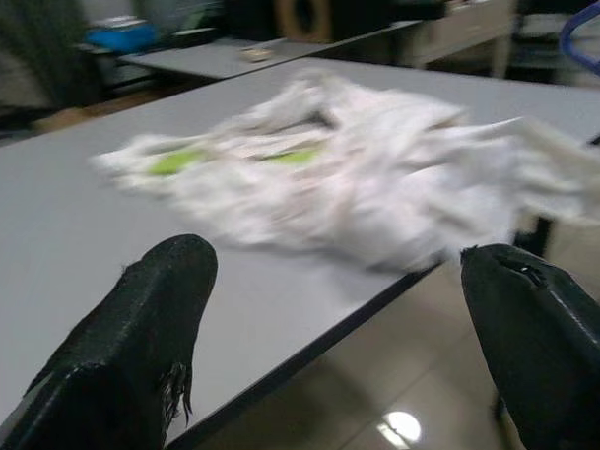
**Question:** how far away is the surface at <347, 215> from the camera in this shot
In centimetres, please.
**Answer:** It's 29.4 cm away.

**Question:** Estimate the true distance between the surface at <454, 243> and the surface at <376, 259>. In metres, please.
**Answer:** approx 0.065 m

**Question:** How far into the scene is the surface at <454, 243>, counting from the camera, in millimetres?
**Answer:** 301 mm from the camera.

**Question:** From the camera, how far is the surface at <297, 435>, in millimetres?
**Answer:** Maybe 891 mm.

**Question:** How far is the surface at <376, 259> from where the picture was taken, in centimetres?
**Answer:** Roughly 28.6 cm.

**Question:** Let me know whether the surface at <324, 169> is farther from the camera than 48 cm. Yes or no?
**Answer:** no

